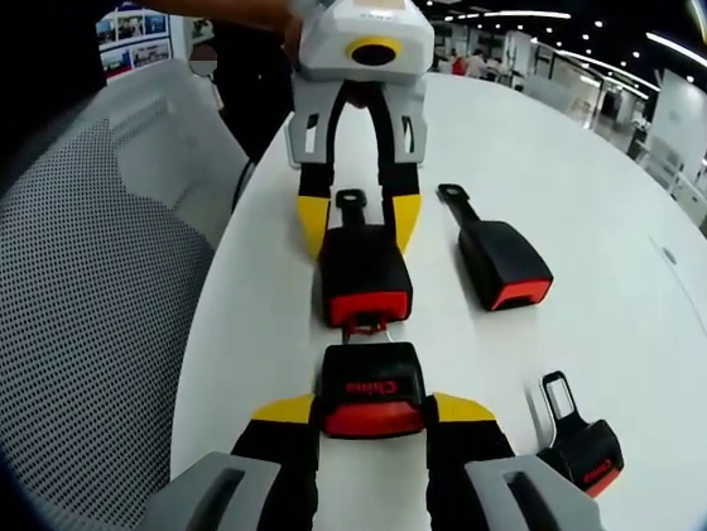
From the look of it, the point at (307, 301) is 179 mm from the camera.
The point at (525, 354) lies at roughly 141 mm from the camera.
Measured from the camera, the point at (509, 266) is 154 mm away.
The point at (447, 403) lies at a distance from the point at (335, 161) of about 303 mm.
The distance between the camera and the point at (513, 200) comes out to 259 mm.
